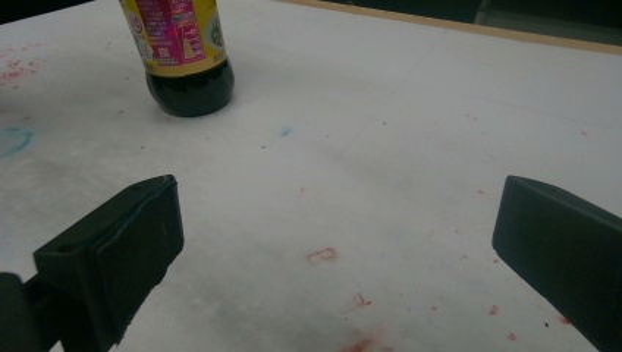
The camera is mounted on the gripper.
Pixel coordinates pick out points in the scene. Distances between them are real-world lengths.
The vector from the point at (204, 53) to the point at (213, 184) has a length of 9 centimeters.
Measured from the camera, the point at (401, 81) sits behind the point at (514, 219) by 20 centimeters.
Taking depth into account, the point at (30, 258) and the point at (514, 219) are 21 centimeters apart.
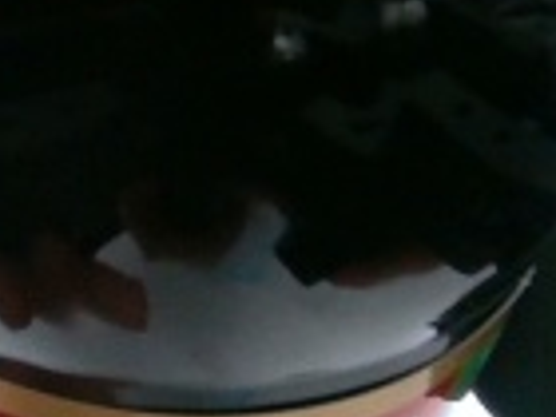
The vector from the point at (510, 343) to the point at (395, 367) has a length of 3 centimeters.
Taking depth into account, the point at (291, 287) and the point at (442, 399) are 3 centimeters apart.
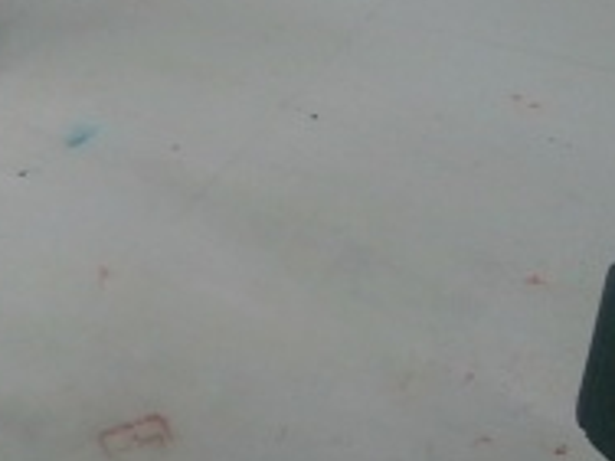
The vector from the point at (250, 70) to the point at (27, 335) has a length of 13 centimeters.
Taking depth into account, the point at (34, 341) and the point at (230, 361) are 4 centimeters apart.
